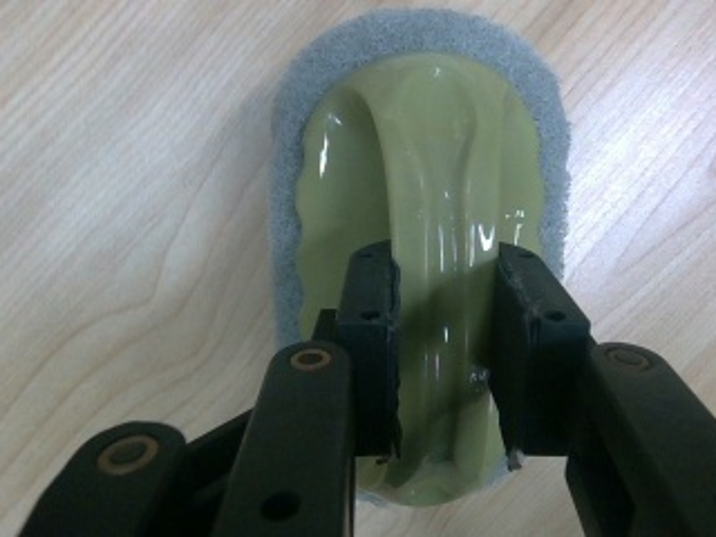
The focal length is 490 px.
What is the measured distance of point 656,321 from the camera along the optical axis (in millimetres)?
172

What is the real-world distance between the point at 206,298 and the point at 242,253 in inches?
0.82

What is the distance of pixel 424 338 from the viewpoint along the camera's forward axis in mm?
94

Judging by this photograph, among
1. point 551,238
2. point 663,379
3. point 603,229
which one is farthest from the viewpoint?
point 603,229

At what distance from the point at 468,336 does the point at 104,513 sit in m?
0.065

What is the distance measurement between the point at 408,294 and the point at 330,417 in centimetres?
3.7

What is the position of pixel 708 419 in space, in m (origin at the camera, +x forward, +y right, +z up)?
(0.057, 0.044, -0.019)

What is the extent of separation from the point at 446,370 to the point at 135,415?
13.9 centimetres

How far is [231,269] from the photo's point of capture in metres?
0.177

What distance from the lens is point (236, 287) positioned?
17.8 centimetres

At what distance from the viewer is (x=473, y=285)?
0.308 ft

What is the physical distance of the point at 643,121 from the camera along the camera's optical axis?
0.537 ft

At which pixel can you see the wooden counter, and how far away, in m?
(66, 189), 0.176 m

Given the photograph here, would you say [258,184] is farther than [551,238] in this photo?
Yes

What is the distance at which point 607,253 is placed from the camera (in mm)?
170

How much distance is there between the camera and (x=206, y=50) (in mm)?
168

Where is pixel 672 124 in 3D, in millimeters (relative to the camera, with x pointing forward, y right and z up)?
(163, 112, 51)

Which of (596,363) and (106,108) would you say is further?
(106,108)
